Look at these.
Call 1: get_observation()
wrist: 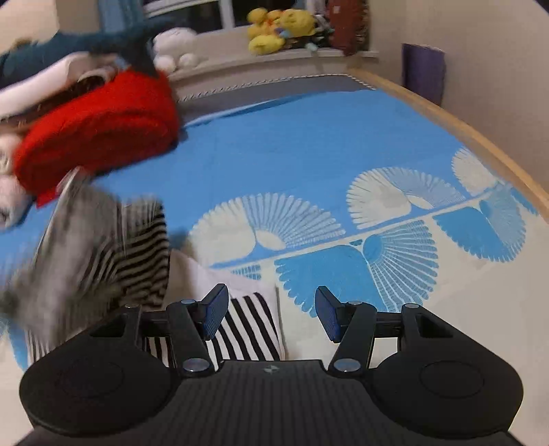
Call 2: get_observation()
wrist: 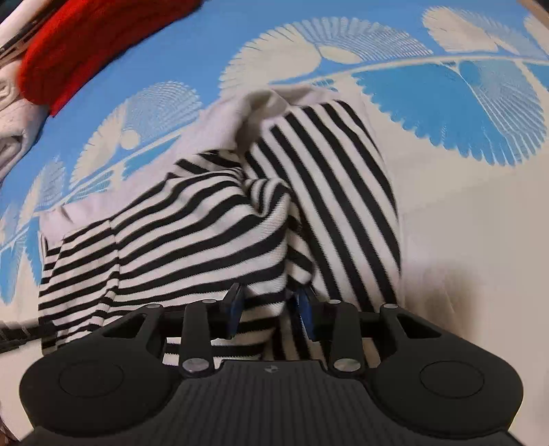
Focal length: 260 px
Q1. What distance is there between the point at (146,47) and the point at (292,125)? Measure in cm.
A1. about 55.9 cm

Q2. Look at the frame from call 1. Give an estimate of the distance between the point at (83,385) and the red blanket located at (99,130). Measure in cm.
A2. about 69.7 cm

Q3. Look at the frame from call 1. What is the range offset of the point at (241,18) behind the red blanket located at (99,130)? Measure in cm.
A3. about 85.6 cm

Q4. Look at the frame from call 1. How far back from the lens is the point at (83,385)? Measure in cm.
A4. about 3.9 cm

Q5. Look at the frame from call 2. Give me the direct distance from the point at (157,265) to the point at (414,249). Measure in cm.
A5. about 19.9 cm

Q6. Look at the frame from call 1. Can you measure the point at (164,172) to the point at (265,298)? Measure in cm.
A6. about 44.1 cm

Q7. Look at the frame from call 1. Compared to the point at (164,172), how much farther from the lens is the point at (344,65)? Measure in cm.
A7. about 43.7 cm

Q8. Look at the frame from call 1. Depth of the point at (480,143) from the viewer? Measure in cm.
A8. about 50.4 cm

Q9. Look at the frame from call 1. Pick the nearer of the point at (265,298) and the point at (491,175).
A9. the point at (265,298)

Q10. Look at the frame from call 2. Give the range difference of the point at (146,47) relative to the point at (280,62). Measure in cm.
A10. about 17.7 cm

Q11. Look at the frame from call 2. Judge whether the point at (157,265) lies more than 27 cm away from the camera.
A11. no

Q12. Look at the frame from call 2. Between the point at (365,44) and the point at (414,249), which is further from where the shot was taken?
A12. the point at (365,44)

